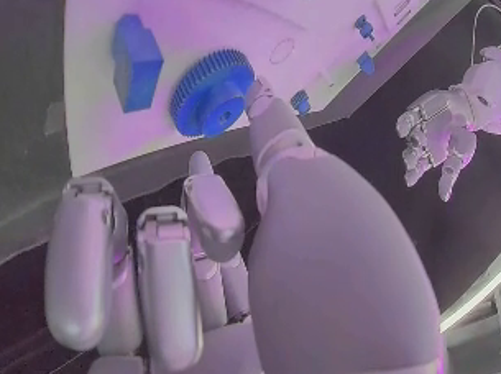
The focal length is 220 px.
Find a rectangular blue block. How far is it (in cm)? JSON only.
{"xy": [133, 61], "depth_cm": 6.0}
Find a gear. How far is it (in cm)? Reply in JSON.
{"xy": [214, 92], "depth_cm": 12.3}
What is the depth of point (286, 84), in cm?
21.4
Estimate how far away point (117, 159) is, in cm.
13.3
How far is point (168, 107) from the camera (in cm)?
12.9
